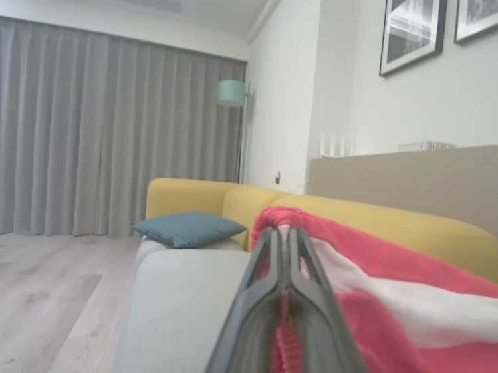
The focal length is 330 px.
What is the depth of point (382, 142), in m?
1.802
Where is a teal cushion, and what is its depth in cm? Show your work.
Pixel: (197, 228)
Edge pixels: (145, 236), (238, 224)
Span in the image = √((238 − 145)² + (236 − 224)²) = 94 px
Actual span ≈ 51.1 cm
Distance = focal length × actual span / span in the image = 330 × 51.1 / 94 = 179.4 cm
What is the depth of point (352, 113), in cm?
210.7
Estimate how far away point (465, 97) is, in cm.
131.5
